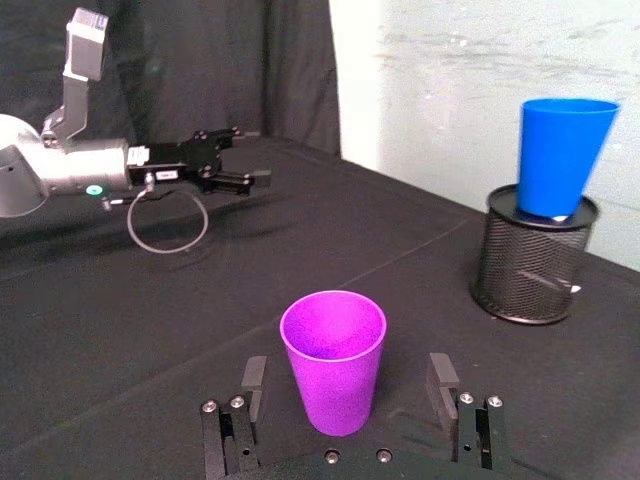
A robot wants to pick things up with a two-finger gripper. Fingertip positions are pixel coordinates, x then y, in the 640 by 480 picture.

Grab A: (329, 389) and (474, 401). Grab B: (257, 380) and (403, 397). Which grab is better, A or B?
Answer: B

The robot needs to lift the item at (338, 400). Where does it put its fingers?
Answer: [[268, 362], [401, 355]]

